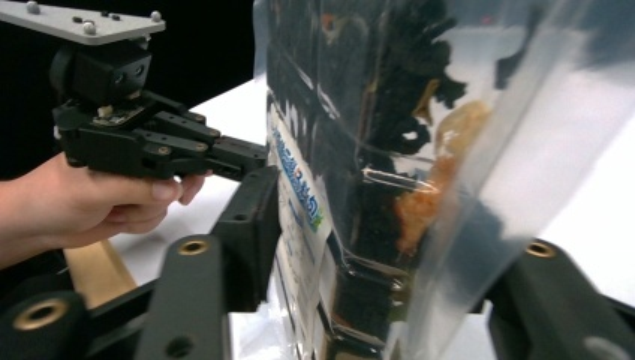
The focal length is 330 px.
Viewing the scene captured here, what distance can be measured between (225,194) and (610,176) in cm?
33.5

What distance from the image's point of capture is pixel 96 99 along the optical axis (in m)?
0.195

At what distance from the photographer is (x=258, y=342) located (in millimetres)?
202

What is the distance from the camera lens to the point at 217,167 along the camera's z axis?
213 mm

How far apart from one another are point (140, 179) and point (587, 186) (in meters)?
0.318

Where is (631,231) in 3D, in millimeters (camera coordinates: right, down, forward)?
(204, 33, 209)

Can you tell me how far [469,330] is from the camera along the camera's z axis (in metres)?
0.182

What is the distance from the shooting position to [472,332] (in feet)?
0.593

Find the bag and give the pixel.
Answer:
(360, 113)

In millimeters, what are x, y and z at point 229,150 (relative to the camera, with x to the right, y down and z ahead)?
(-56, -20, 213)

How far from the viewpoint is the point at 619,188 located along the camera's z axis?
23.8cm

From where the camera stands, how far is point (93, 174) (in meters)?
0.196

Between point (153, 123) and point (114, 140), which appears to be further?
point (153, 123)

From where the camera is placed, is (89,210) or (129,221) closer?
(89,210)

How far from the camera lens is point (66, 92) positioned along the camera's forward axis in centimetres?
18.8

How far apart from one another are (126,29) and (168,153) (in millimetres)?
79

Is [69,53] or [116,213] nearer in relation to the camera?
[69,53]

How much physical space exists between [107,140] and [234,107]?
0.371 meters
